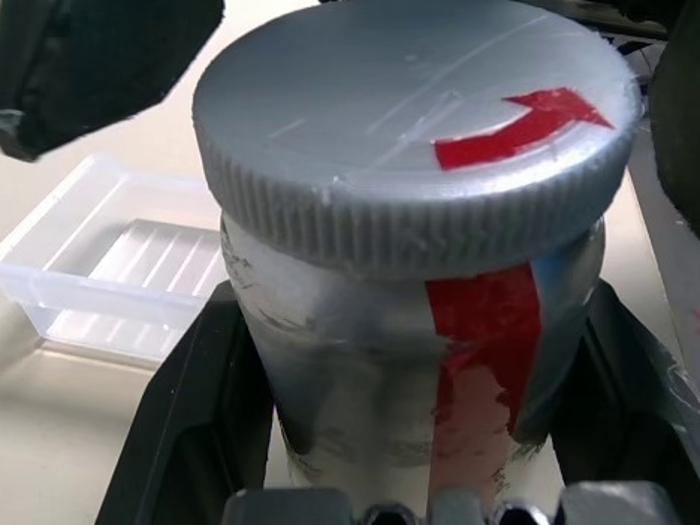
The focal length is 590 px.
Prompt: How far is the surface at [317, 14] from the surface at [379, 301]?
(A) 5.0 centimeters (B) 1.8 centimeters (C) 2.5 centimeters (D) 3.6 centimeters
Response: A

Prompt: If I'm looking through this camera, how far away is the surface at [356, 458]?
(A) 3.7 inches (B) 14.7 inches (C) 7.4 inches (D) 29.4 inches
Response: A

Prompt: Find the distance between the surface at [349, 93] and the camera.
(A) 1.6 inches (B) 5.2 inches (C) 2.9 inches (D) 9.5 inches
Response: C

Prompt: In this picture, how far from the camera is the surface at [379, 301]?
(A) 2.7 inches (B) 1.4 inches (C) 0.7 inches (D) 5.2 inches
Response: A

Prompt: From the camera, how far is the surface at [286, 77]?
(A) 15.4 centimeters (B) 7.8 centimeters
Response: B

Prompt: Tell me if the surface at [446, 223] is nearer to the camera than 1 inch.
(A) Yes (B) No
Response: B

